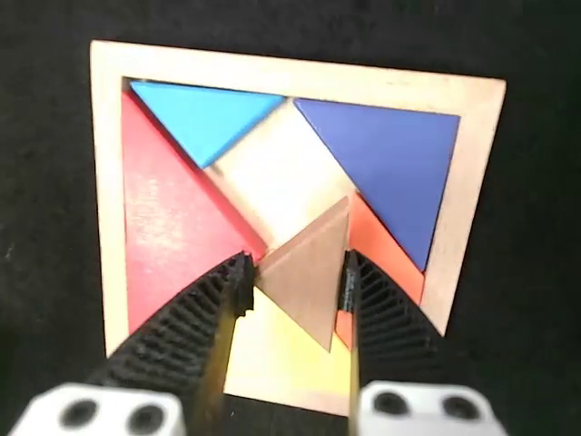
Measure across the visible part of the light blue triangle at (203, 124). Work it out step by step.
Actual span ≈ 2.5 cm
Edge pixels: (199, 166), (207, 88)
Span in pixels = sqrt((207 - 199)^2 + (166 - 88)^2) = 78 px
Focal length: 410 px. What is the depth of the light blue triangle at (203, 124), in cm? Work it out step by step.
Depth = focal length * actual span / span in pixels = 410 * 2.5 / 78 = 13.1 cm
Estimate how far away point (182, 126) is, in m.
0.14
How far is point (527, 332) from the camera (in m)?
0.14
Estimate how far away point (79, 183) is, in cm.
15.2
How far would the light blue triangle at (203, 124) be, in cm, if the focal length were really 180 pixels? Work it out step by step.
Depth = focal length * actual span / span in pixels = 180 * 2.5 / 78 = 5.8 cm
